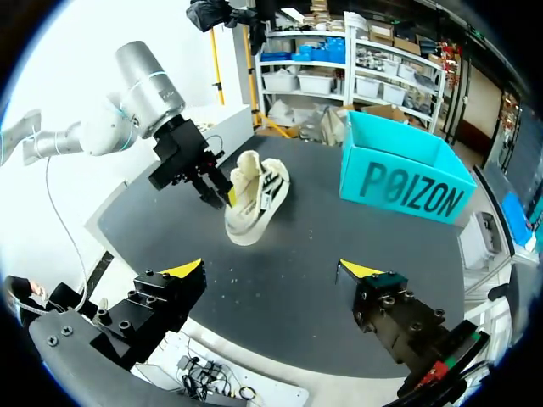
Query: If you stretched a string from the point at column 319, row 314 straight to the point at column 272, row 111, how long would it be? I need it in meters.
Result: 2.716
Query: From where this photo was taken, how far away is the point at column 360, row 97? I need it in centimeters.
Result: 169.3
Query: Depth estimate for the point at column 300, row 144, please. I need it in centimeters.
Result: 65.9
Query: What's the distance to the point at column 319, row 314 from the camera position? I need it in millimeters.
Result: 257
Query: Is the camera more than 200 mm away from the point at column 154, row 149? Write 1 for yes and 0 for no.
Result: 1
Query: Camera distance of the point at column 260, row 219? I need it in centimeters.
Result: 36.8
